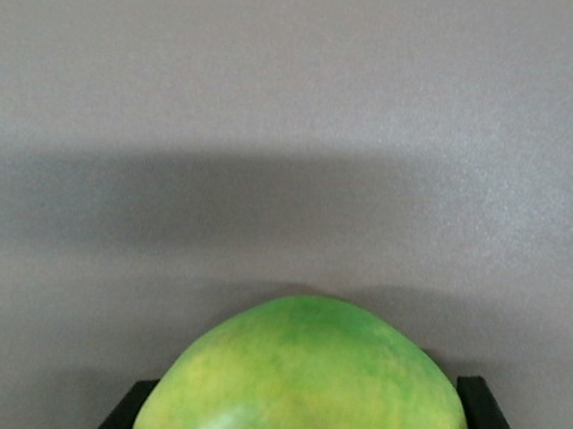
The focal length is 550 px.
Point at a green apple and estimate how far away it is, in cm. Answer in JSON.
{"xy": [301, 418], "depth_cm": 10.8}
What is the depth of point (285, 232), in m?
0.17
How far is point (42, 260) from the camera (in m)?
0.17
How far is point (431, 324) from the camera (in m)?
0.17
